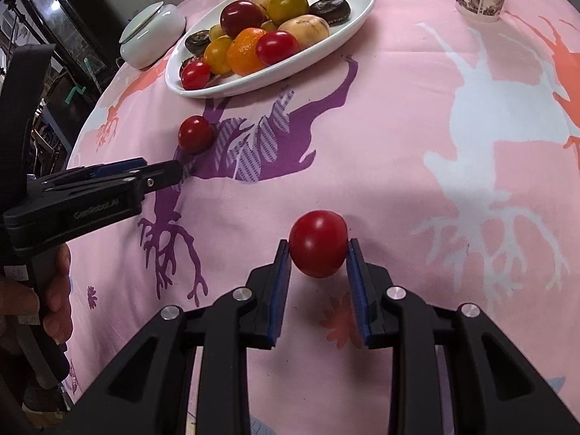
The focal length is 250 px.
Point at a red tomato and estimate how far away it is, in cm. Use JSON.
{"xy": [317, 250], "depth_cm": 10.8}
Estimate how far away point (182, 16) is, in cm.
32.9
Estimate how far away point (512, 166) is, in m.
0.121
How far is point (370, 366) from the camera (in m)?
0.106
